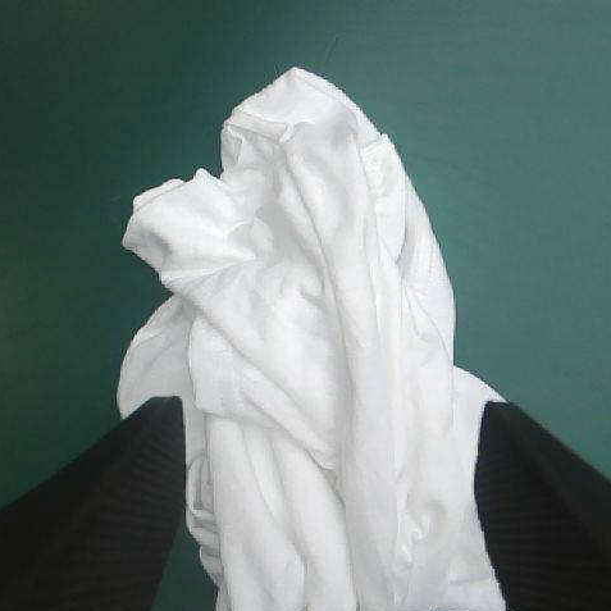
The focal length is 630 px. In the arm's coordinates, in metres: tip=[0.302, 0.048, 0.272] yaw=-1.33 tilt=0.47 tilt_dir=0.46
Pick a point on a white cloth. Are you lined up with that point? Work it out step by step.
White cloth: pixel (301, 338)
Where the gripper would land: (355, 399)
Gap right in the picture ≈ -0.020 m
Gap up in the picture ≈ 0.020 m
Picture right, in the arm's axes = (cos(yaw), sin(yaw)) = (cos(-1.33), sin(-1.33)) = (0.238, -0.971)
Picture up, in the arm's axes = (-sin(yaw), cos(yaw)) = (0.971, 0.238)
Move = gap right × picture right + gap up × picture up = -0.020 × (0.238, -0.971) + 0.020 × (0.971, 0.238) = (0.015, 0.024) m
Target = tip + move = (0.302, 0.048) + (0.015, 0.024) = (0.317, 0.072) m
Length of the move = √(0.015² + 0.024²) = 0.028 m
Lined up (within 0.02 m)? 0.028 ≥ 0.02, so no
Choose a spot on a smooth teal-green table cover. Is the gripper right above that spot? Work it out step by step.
Smooth teal-green table cover: pixel (562, 131)
Where the gripper would land: (355, 399)
Gap right in the picture ≈ 0.094 m
Gap up in the picture ≈ 0.124 m
Picture right, in the arm's axes = (cos(yaw), sin(yaw)) = (cos(-1.33), sin(-1.33)) = (0.238, -0.971)
Picture up, in the arm's axes = (-sin(yaw), cos(yaw)) = (0.971, 0.238)
Move = gap right × picture right + gap up × picture up = 0.094 × (0.238, -0.971) + 0.124 × (0.971, 0.238) = (0.143, -0.062) m
Target = tip + move = (0.302, 0.048) + (0.143, -0.062) = (0.445, -0.014) m
Length of the move = √(0.143² + (-0.062)²) = 0.156 m
Lined up (within 0.02 m)? 0.156 ≥ 0.02, so no
